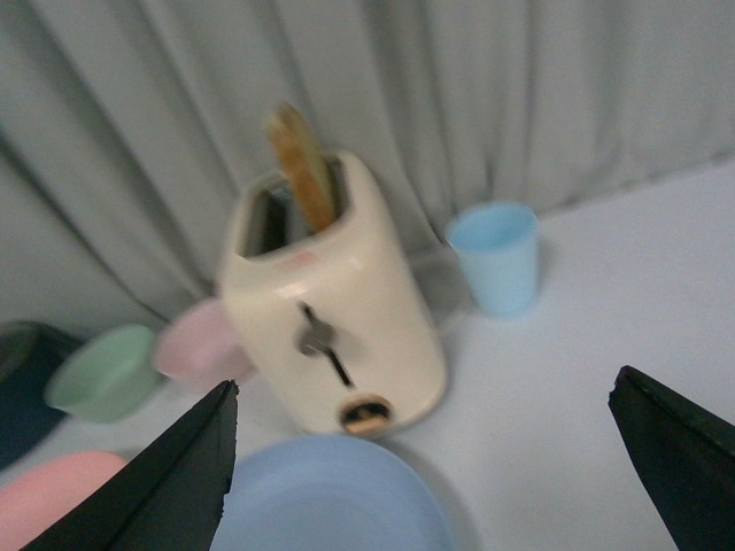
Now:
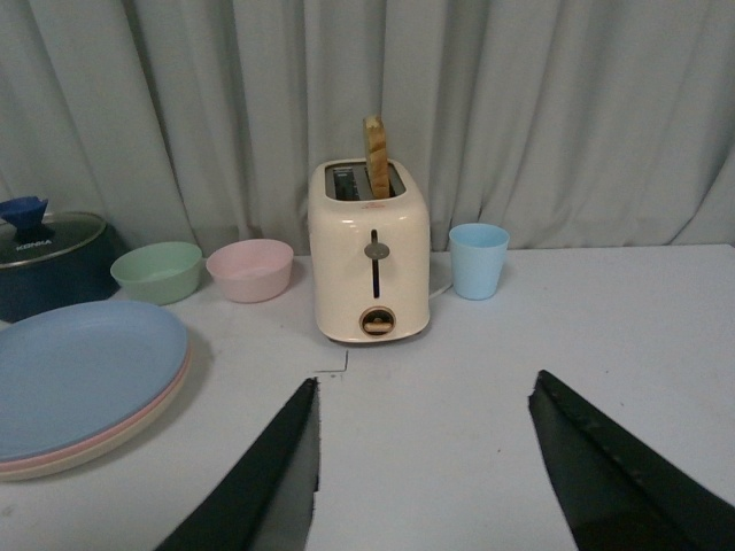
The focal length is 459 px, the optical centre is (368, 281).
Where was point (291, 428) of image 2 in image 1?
on the gripper
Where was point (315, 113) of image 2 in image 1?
[213, 124]
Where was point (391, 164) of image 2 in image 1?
[336, 163]
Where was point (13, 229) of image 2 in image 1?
out of view
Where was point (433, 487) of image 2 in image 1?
out of view
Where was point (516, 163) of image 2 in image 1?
[521, 101]
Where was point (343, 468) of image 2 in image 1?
out of view
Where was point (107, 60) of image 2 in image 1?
out of view
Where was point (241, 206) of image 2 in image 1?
[180, 264]
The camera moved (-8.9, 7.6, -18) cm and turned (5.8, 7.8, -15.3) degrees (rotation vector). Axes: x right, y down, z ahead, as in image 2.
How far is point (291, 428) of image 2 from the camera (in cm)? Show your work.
Match in image 1: it moves with the camera, so can't triangulate
Depth ~ 8.1 cm
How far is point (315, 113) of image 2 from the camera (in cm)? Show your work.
Match in image 1: (213, 124)
Lens distortion: small
Without the rotation = (213, 124) rotated by (-5.8, -7.8, 15.3) degrees = (190, 124)
Parallax in x = 190 - 315 = -125 px
Pixels from centre = 190 - 368 = -178 px
Depth = (focal length * move right - pixels from centre * move ahead) / parallax = (459 * (-8.9) - (-178) * (-18)) / (-125) = (-4085.1 - 3204) / (-125) = -7289.1 / (-125) = 58.3 cm
